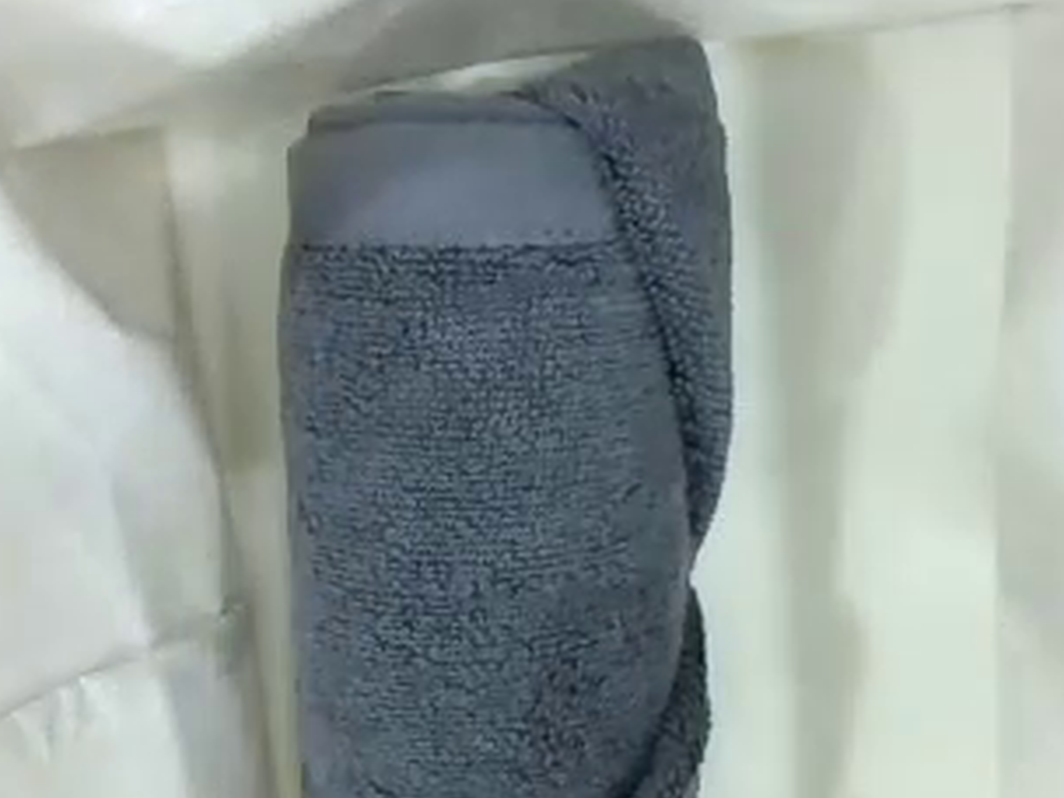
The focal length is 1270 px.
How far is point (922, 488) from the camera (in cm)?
27.0
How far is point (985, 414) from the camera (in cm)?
26.0
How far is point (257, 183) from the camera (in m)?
0.287
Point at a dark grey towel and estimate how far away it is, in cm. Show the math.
Position in the image: (491, 575)
Edge pixels: (292, 565), (694, 565)
Apparent span = 694 − 292 = 402 px
Real span ≈ 7.8 cm
Distance = focal length × real span ÷ apparent span = 1270 × 7.8 ÷ 402 = 24.6 cm
